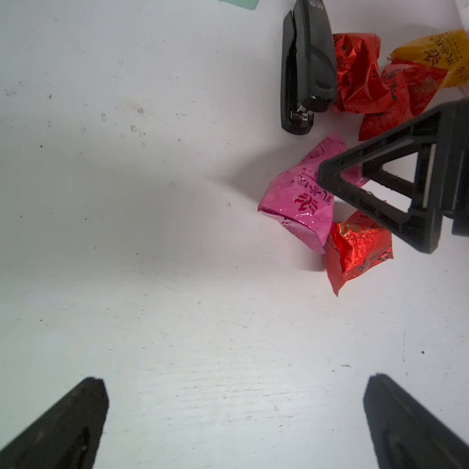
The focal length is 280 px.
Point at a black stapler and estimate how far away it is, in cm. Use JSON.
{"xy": [306, 62], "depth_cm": 21.7}
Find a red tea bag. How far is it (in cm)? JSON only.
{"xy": [356, 250], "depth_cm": 21.0}
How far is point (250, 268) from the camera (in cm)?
23.1
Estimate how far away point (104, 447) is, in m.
0.189
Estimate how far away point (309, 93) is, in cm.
21.1
